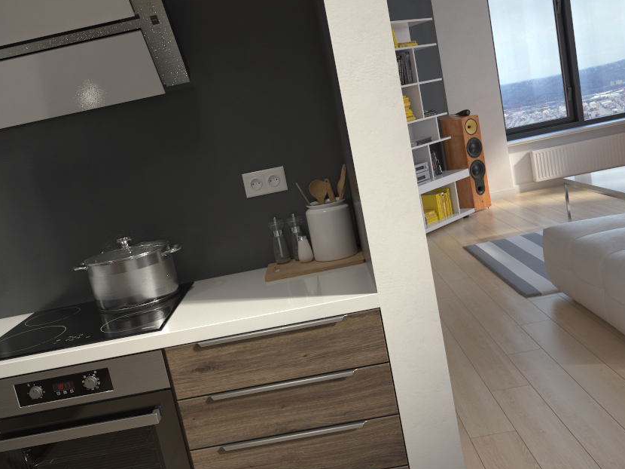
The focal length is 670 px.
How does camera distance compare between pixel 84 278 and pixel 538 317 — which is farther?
pixel 538 317

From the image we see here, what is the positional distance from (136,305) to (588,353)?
86.2 inches

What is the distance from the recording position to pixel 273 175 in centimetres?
232

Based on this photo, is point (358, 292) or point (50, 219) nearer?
point (358, 292)

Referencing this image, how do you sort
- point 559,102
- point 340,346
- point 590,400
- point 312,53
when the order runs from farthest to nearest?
1. point 559,102
2. point 590,400
3. point 312,53
4. point 340,346

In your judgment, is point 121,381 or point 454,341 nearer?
point 121,381

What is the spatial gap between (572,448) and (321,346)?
1198mm

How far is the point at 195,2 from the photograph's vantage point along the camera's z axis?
222 centimetres

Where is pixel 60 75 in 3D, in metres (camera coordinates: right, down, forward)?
(-0.80, -0.51, 2.10)

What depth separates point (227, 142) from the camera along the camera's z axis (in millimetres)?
2303

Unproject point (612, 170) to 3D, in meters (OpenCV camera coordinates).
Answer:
(2.38, -0.50, 5.41)

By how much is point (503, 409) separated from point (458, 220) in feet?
14.1

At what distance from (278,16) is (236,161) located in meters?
0.50

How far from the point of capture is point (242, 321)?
1.79m

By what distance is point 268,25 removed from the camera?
7.34ft

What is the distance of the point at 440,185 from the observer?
6624 millimetres

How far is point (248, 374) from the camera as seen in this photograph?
5.96 ft

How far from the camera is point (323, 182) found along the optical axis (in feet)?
7.61

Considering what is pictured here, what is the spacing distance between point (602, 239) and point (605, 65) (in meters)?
5.24

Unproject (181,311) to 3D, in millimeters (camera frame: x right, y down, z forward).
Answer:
(-395, 231, 1999)

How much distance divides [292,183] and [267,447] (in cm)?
91

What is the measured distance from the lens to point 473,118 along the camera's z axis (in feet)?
23.2

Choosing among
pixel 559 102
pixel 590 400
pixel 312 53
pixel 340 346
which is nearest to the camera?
pixel 340 346
